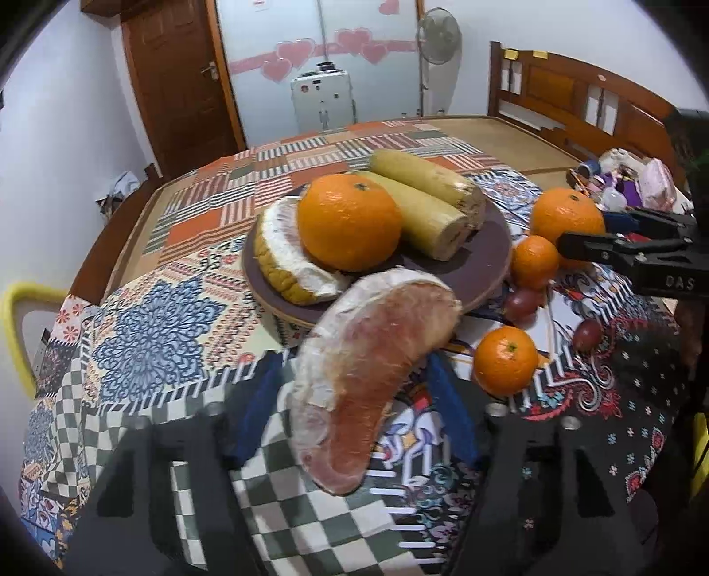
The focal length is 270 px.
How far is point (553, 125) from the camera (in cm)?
91.7
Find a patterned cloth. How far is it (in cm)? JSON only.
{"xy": [166, 347], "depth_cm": 16.2}
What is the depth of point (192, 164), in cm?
211.1
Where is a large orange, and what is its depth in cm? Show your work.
Pixel: (350, 220)
Edge pixels: (299, 202), (397, 244)
Span in pixels = sqrt((397 - 299)^2 + (244 - 202)^2) = 107 px
Real span: about 6.0 cm
Depth = focal length * real span / span in pixels = 270 * 6.0 / 107 = 15.1 cm
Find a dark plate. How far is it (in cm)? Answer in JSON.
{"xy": [476, 270], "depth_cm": 15.5}
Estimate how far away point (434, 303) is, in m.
0.107
